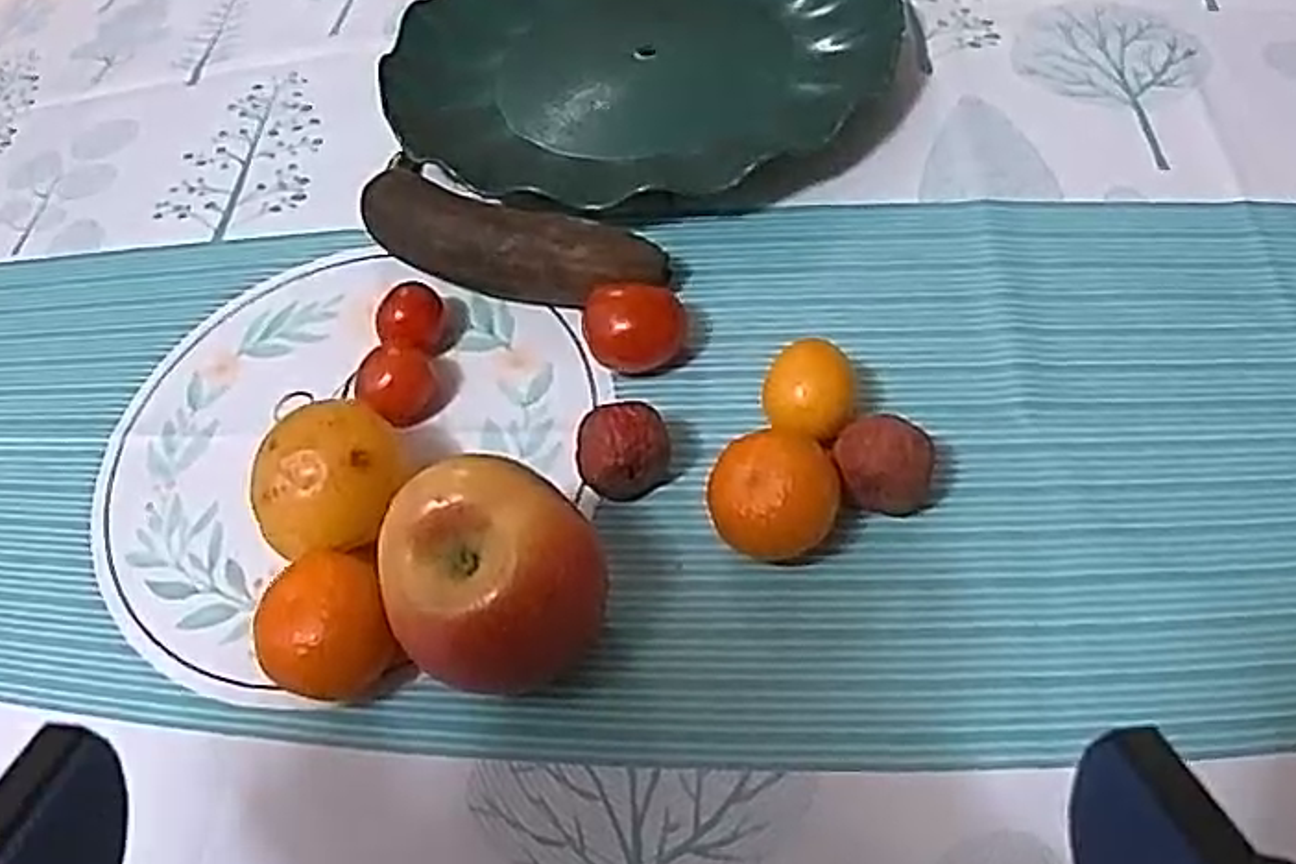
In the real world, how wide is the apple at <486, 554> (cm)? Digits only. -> 6.4
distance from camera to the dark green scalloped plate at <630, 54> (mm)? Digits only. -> 518
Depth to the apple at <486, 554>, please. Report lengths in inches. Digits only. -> 12.1
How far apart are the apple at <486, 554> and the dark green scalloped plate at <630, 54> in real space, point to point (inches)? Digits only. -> 11.8
